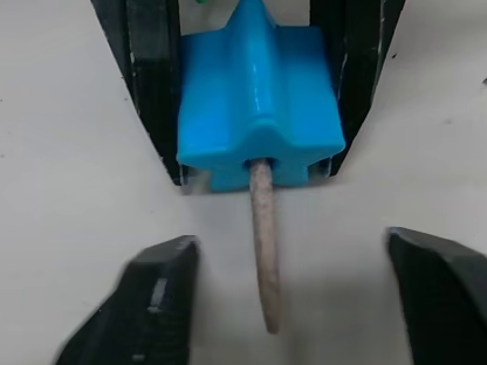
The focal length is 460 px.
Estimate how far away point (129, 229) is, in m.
0.103
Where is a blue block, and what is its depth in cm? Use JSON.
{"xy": [258, 96], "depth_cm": 8.2}
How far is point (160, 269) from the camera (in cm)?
8.6
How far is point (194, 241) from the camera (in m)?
0.101
